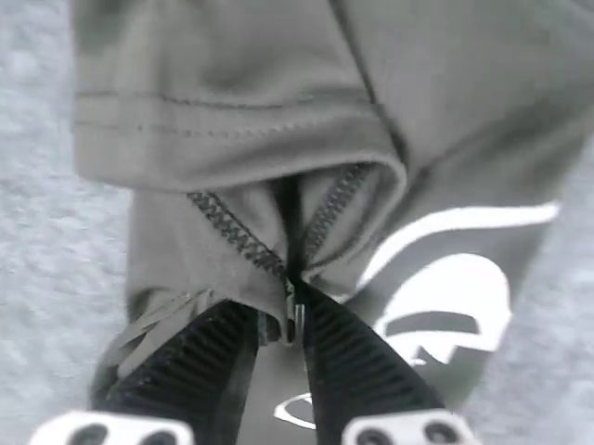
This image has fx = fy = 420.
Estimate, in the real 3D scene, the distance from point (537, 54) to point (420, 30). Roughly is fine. 3 cm
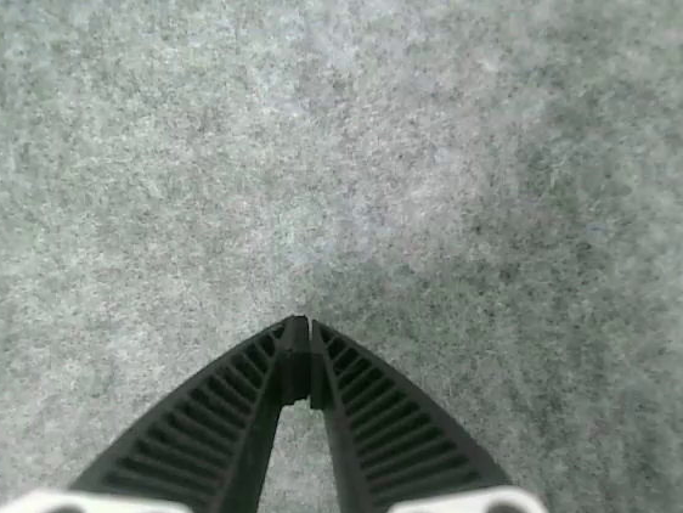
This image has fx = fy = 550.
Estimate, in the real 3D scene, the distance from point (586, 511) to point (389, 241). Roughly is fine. 8 cm
